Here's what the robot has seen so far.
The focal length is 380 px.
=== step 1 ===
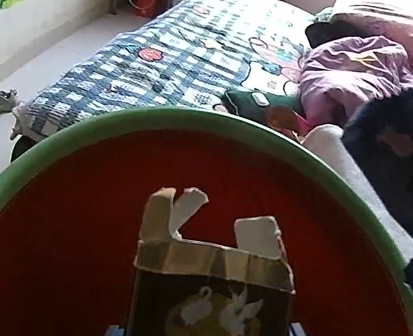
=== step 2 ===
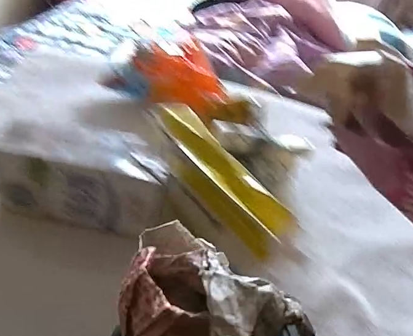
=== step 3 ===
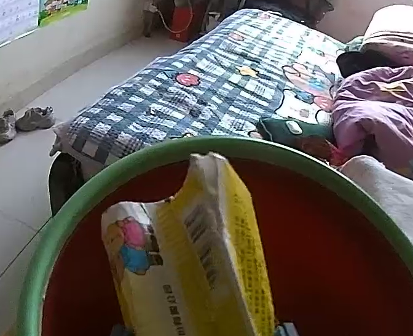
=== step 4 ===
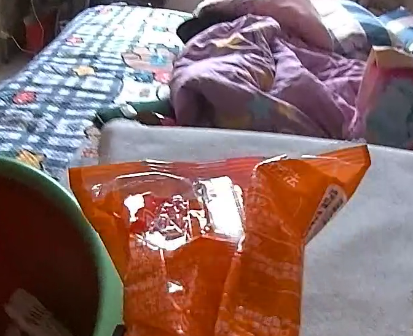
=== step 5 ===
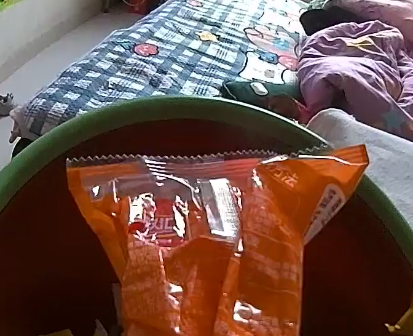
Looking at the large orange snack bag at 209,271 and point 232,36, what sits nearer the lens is the large orange snack bag at 209,271.
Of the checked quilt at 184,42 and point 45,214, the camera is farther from the checked quilt at 184,42.
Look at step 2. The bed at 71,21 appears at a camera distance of 133.3cm.
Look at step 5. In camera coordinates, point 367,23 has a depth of 129.5cm.
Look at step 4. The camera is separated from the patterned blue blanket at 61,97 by 110.2cm.
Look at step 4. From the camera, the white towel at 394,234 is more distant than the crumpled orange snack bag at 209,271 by 23.2cm.
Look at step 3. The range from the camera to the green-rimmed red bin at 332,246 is 24.9cm.
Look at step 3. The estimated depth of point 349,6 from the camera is 247.3cm.
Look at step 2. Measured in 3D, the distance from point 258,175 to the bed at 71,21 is 132.0cm.
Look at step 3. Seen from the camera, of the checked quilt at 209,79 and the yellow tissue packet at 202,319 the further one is the checked quilt.
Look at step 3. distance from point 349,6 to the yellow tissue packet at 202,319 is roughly 288.3cm
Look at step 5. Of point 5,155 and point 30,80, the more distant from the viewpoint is point 30,80.
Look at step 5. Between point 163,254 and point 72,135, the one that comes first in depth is point 163,254.
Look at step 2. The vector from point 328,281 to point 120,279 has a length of 14.6cm.
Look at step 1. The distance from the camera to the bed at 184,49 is 118.3cm.
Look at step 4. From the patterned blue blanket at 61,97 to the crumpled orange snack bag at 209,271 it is 113.2cm.
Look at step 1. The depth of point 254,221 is 11.9cm.
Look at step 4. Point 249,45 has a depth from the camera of 122.8cm.
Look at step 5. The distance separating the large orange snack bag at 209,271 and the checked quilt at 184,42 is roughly 117.7cm.
